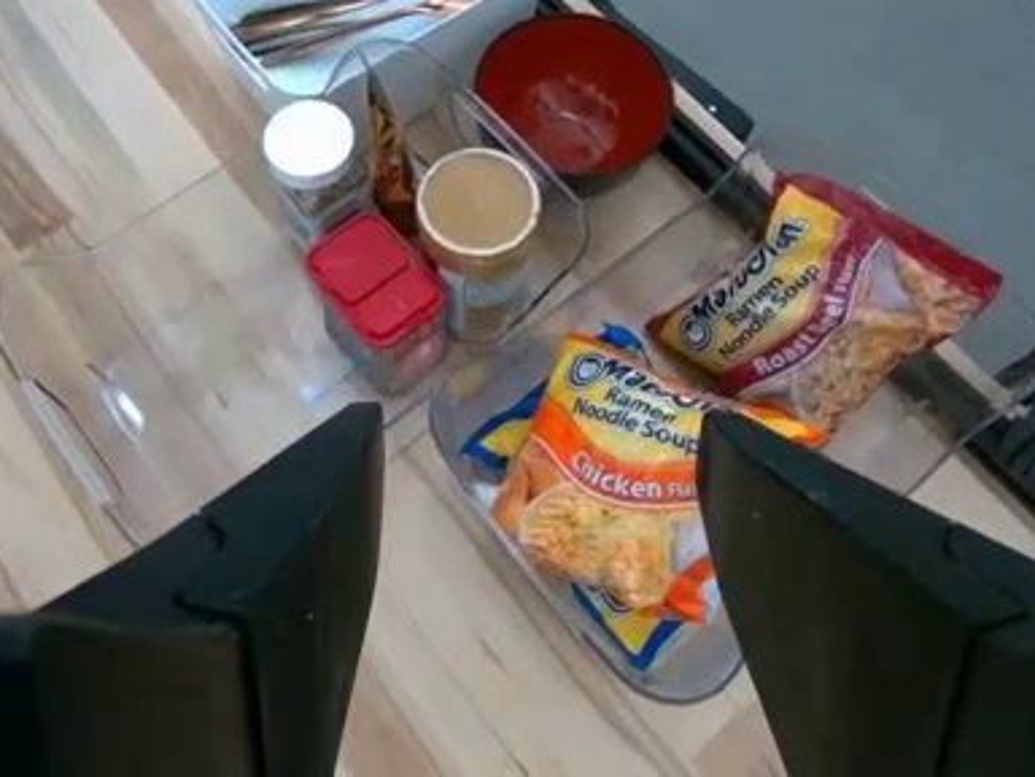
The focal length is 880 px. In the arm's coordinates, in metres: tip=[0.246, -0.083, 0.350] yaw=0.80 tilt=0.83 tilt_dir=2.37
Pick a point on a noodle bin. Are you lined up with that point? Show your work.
Noodle bin: pixel (685, 665)
Going straight down, the gripper lands at: (485, 665)
Offset right in the image ≈ 0.099 m
Offset up in the image ≈ 0.000 m
Image right, in the arm's axes = (cos(yaw), sin(yaw)) = (cos(0.80), sin(0.80)) = (0.697, 0.717)
Image up, in the arm's axes = (-sin(yaw), cos(yaw)) = (-0.717, 0.697)
Move = offset right * image right + offset up * image up = 0.099 * (0.697, 0.717) + 0.000 * (-0.717, 0.697) = (0.069, 0.071) m
Goal = tip + move = (0.246, -0.083) + (0.069, 0.071) = (0.315, -0.012) m
Distance to move = sqrt(0.069^2 + 0.071^2) = 0.099 m
Lined up (within 0.02 m)? 0.099 >= 0.02, so no
